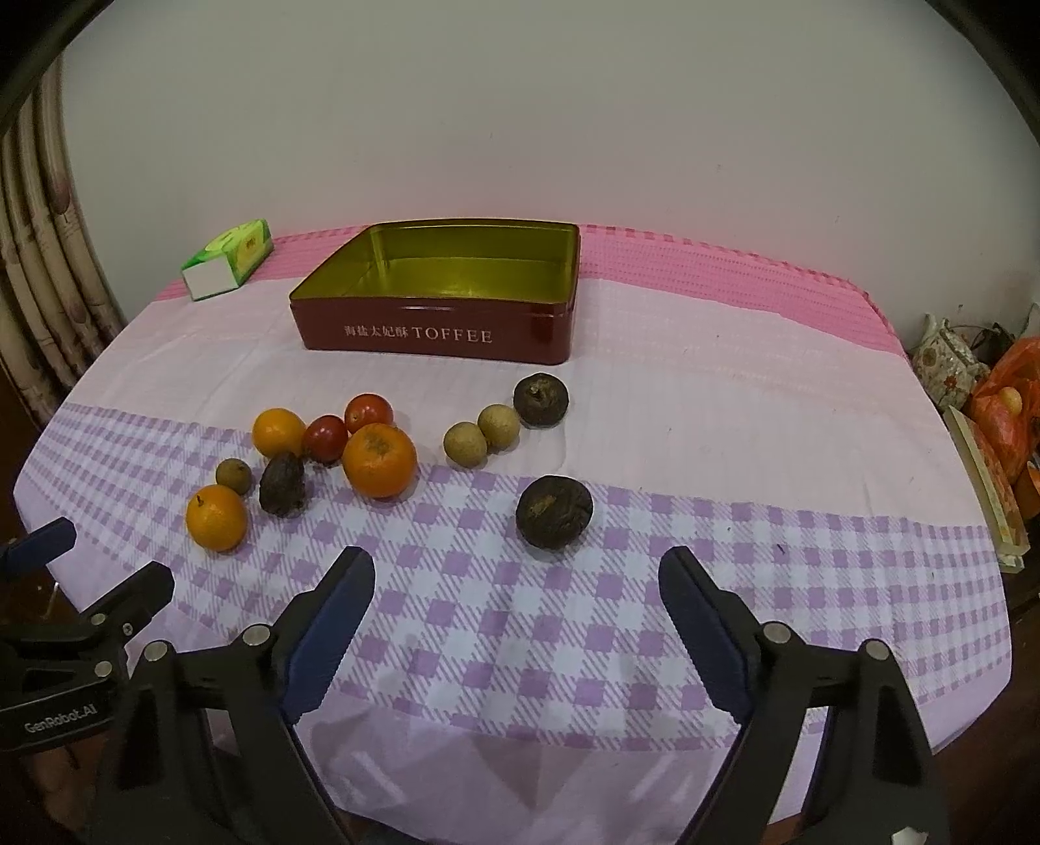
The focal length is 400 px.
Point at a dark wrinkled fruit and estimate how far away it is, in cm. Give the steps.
Position in the image: (554, 509)
Edge pixels: (545, 548), (563, 476)
Size in the image = √((563 - 545)² + (548 - 476)²) = 74 px
Actual size ≈ 3.6 cm
Distance from the camera = focal length · actual size / size in the image = 400 · 3.6 / 74 = 19.5 cm
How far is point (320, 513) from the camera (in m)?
0.205
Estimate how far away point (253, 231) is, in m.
0.434
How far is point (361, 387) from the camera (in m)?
0.275
